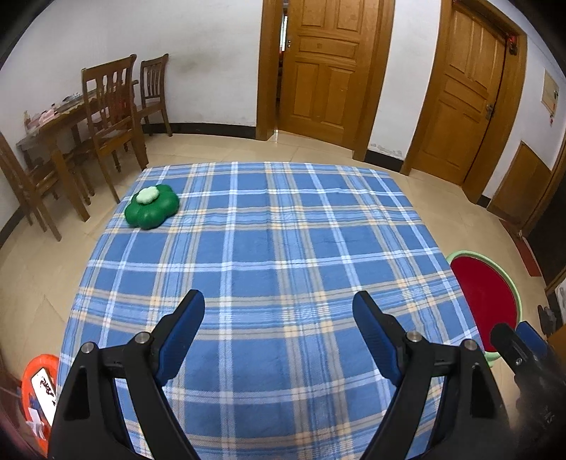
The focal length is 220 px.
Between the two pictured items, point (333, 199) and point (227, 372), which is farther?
point (333, 199)

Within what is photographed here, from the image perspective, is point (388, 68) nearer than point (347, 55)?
Yes

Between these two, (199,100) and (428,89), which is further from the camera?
(199,100)

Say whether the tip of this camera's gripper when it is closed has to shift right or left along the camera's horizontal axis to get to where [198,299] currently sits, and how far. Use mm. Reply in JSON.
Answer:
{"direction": "left", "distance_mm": 42}

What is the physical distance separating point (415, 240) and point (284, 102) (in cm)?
200.7

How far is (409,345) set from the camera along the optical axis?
64 millimetres

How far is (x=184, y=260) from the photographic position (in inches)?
10.15

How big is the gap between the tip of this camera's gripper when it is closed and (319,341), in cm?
10.9

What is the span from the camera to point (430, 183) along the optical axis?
1641 millimetres

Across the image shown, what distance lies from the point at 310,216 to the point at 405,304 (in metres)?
0.188

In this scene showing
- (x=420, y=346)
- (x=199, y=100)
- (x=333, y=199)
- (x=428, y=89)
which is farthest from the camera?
(x=199, y=100)

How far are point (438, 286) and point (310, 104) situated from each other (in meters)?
1.988

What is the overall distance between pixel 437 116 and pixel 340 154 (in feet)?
3.415

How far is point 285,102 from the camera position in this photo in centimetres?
183.6

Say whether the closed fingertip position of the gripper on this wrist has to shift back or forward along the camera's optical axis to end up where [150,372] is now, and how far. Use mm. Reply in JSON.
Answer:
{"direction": "back", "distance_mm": 80}

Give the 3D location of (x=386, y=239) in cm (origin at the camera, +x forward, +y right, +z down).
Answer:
(30.4, 16.2, 0.9)

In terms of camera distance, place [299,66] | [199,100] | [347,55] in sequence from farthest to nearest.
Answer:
[199,100], [299,66], [347,55]

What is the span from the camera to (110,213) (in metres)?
1.105

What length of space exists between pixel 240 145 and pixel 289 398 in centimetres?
189.1

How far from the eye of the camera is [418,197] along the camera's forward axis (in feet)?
4.751

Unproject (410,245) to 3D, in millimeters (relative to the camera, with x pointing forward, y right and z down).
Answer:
(300, 205, 18)

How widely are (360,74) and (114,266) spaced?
1.983 metres

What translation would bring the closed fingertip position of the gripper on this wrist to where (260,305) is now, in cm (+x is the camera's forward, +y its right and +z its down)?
(9.5, -2.1, 4.2)

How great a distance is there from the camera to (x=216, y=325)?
20.5cm

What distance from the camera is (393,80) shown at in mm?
1157

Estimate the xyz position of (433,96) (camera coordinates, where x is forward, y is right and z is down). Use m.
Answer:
(1.126, 1.208, -1.085)

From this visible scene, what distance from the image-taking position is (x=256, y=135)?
1.837 metres
